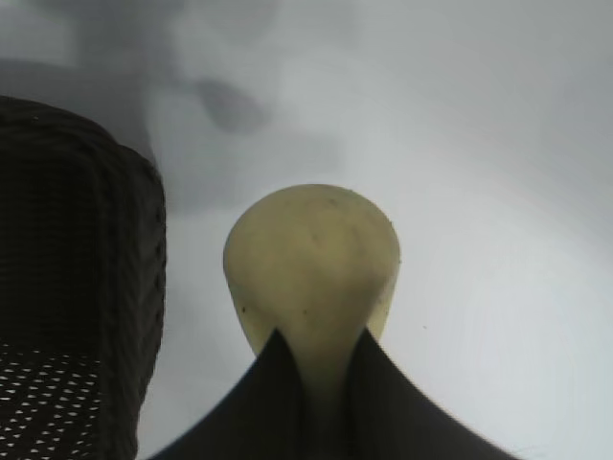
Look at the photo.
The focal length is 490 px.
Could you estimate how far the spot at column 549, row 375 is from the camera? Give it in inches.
12.7 in.
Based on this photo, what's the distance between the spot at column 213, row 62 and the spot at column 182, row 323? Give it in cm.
18.2 cm.
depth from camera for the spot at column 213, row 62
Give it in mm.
338 mm.
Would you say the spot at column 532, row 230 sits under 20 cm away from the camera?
No.
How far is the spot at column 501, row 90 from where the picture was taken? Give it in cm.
31.8 cm.
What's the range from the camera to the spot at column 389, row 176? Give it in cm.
32.8 cm.
